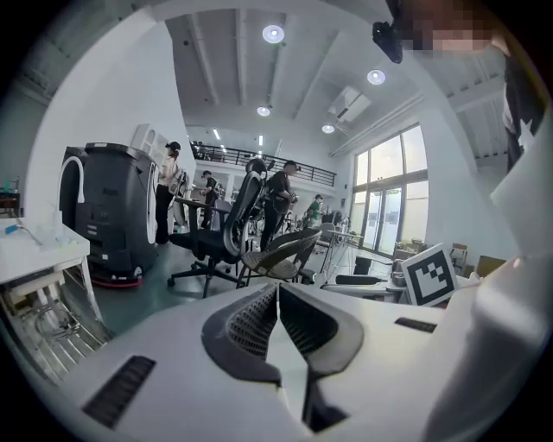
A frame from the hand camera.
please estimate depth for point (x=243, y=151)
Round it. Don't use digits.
Eighteen feet

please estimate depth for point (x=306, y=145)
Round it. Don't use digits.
Eighteen feet

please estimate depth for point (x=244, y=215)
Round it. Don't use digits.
Four feet

